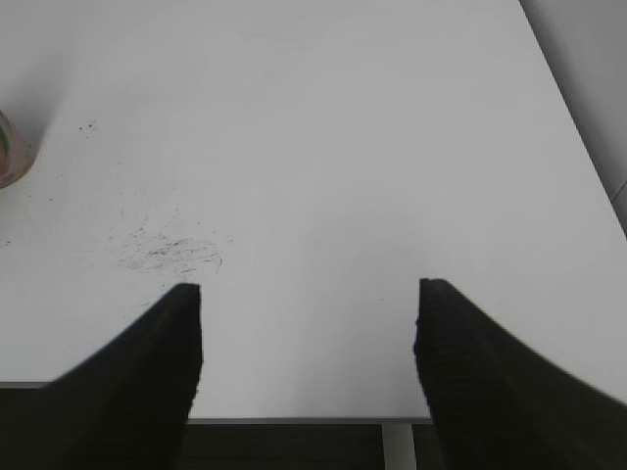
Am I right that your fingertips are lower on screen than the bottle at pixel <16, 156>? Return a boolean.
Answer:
True
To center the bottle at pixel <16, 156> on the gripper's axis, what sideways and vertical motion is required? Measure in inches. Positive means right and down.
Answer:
[-10.1, 2.2]
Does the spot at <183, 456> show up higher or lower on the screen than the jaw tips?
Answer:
Lower
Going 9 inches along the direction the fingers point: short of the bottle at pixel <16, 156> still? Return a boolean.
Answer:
True
